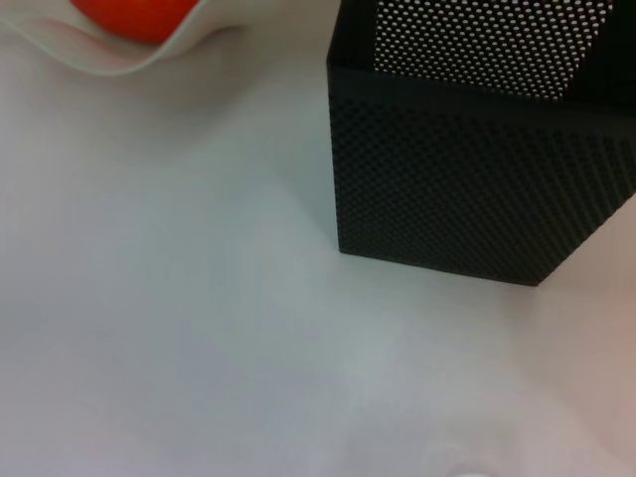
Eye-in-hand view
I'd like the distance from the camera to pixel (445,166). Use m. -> 0.149 metres
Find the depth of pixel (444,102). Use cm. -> 12.6 centimetres
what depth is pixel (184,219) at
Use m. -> 0.229 metres
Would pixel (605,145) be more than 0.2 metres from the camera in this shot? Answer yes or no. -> No
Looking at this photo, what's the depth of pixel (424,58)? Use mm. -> 212 millimetres
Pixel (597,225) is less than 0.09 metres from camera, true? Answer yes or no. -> No
